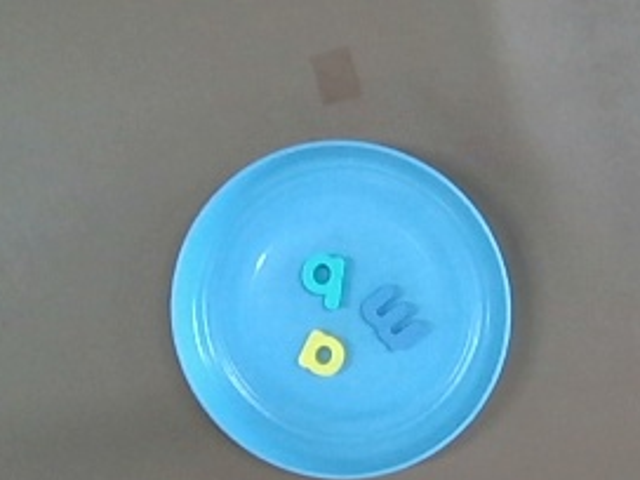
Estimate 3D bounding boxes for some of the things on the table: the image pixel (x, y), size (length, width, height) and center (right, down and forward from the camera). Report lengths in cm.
blue plate: [342, 309]; [19.3, 19.3, 2.0]; [1.4, 4.3, 54.4] cm

